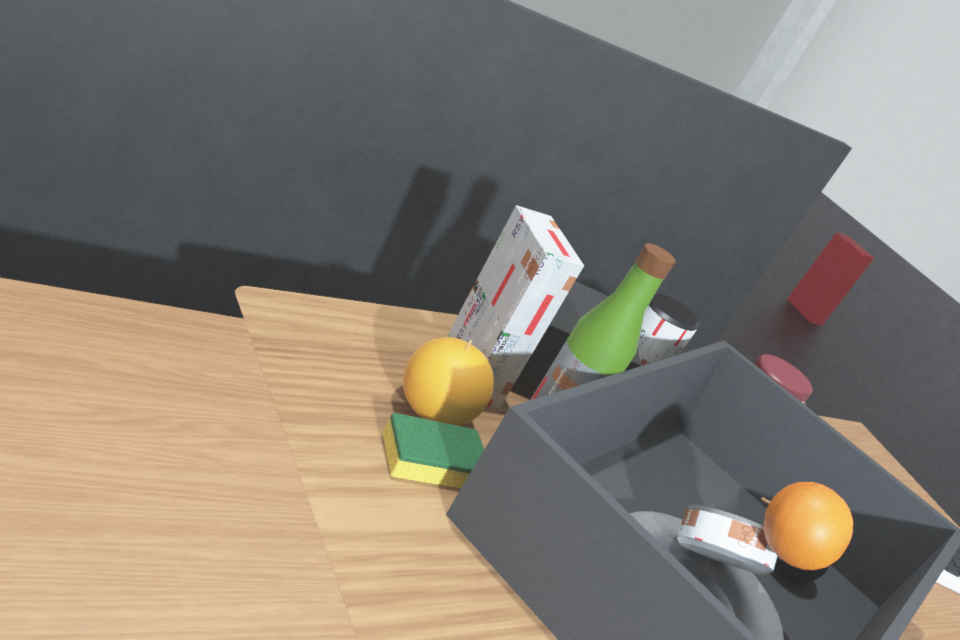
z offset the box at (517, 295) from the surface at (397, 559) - 16.1 cm
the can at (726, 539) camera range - 74.0 cm
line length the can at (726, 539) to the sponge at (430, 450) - 26.1 cm
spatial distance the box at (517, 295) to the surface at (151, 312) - 32.7 cm
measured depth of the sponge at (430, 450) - 74.0 cm
